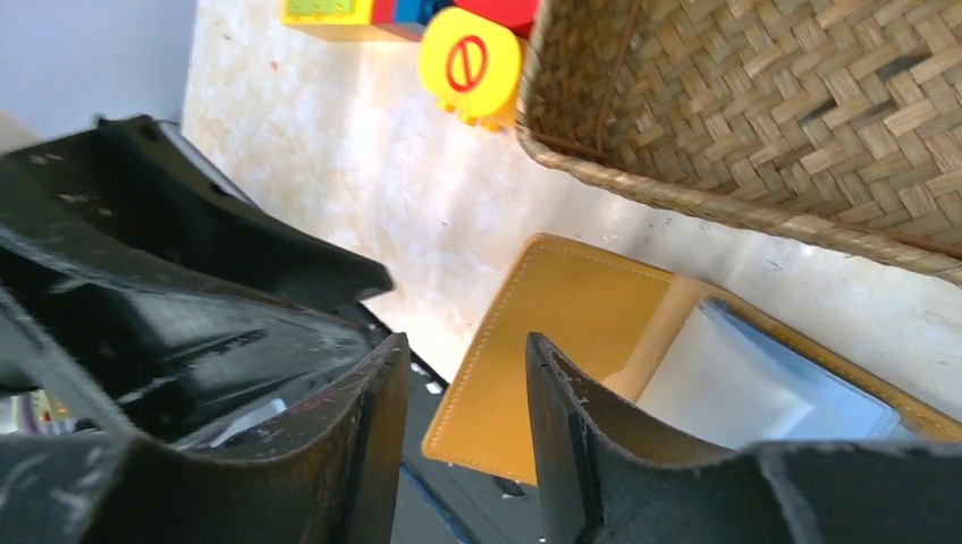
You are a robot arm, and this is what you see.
Right or left: which way to slide the gripper toward the woven tray at (759, 113)? Answer in a sentence.
=> Aligning the TCP with the woven tray at (759, 113) requires a shift to the right.
If we only count the gripper's forward direction, how far is the woven tray at (759, 113) from the fingertips? Answer in a sentence.
=> Counting only the direction the gripper points, the woven tray at (759, 113) is ahead of the jaw tips by 6.9 cm.
